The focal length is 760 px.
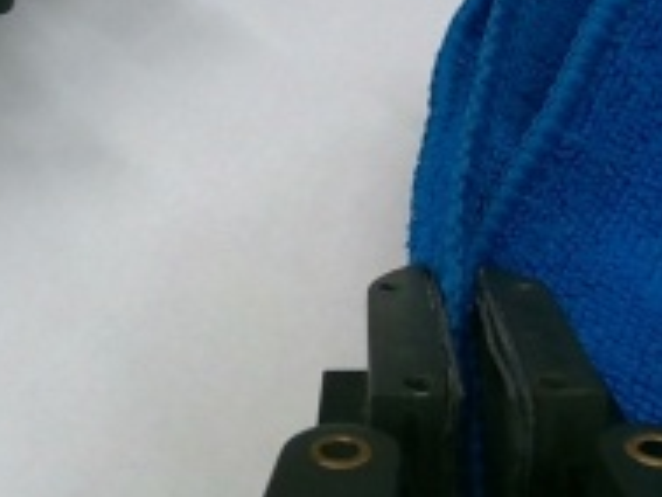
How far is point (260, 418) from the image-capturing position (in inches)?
5.98

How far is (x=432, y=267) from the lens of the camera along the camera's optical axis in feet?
0.361

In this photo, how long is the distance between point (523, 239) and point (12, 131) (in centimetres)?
16.0

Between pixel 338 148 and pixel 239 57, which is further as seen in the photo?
pixel 239 57

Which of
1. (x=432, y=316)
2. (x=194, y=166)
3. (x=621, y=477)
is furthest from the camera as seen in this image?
(x=194, y=166)

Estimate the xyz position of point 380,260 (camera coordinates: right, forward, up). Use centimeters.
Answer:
(1.1, 16.2, -0.3)

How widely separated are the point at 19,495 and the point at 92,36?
5.46 inches

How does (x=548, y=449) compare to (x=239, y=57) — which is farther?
(x=239, y=57)

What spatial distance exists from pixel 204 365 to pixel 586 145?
0.089m

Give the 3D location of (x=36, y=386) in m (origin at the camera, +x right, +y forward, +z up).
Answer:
(-0.066, 0.174, -0.031)

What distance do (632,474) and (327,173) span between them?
0.126m

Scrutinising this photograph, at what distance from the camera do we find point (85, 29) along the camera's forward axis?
0.241m

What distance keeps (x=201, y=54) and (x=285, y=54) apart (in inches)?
1.04

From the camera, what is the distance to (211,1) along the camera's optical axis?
0.228 metres

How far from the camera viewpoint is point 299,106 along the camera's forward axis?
0.194 m

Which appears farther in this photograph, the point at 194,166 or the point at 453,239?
the point at 194,166

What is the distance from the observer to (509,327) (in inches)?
3.38

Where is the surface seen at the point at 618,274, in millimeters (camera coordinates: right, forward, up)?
(47, 122, -4)

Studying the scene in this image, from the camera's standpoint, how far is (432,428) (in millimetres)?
74

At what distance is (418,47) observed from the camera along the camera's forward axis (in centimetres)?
19.1

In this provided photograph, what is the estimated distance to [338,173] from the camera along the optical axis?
7.03 inches

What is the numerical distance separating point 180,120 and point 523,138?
0.105m

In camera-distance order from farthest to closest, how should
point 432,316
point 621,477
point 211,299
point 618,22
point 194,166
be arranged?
1. point 194,166
2. point 211,299
3. point 618,22
4. point 432,316
5. point 621,477
